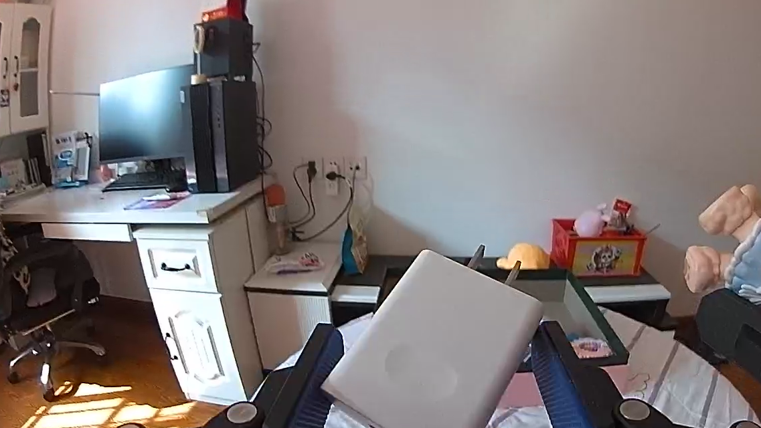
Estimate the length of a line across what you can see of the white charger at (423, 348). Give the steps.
Physical size ≈ 3.7 cm
Edge pixels: (371, 320), (503, 392)
Apparent size = √((503 - 371)² + (392 - 320)²) = 150 px
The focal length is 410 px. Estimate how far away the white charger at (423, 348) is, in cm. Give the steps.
Depth = focal length × physical size / apparent size = 410 × 3.7 / 150 = 10.1 cm
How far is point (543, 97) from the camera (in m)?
1.478
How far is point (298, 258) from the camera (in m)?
1.434
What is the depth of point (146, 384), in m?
1.276
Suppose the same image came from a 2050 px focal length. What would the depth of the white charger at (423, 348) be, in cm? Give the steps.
Depth = focal length × physical size / apparent size = 2050 × 3.7 / 150 = 50.6 cm
